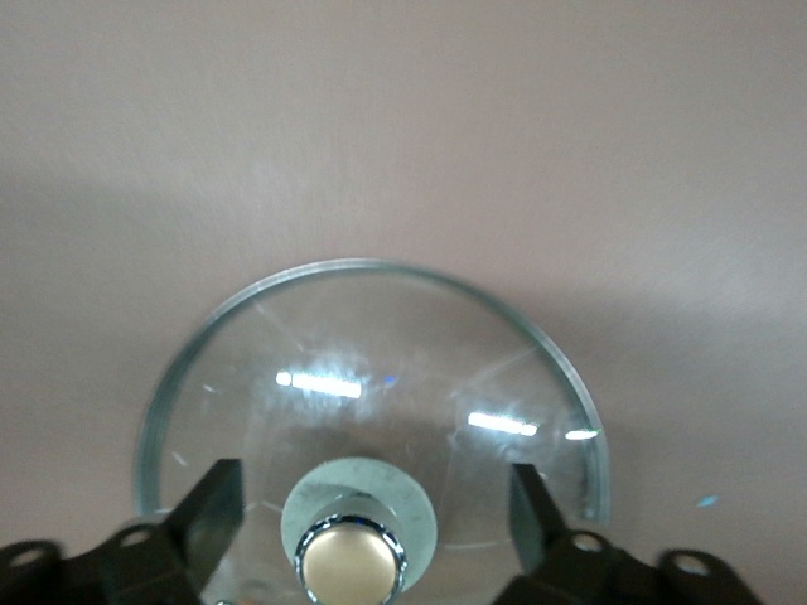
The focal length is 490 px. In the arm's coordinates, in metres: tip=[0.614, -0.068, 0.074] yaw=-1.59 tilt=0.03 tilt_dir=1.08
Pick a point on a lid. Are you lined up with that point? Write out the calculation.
Lid: at (380, 377)
Going straight down, the gripper lands at: (392, 419)
Error right in the picture ~ -0.005 m
Error up in the picture ~ 0.022 m
Picture right, in the arm's axes = (cos(yaw), sin(yaw)) = (cos(-1.59), sin(-1.59)) = (-0.019, -1.000)
Picture up, in the arm's axes = (-sin(yaw), cos(yaw)) = (1.000, -0.019)
Move = error right * picture right + error up * picture up = -0.005 * (-0.019, -1.000) + 0.022 * (1.000, -0.019) = (0.022, 0.005) m
Goal = tip + move = (0.614, -0.068) + (0.022, 0.005) = (0.636, -0.063) m
Length of the move = sqrt(0.022**2 + 0.005**2) = 0.023 m
Lined up (within 0.02 m)? 0.023 >= 0.02, so no
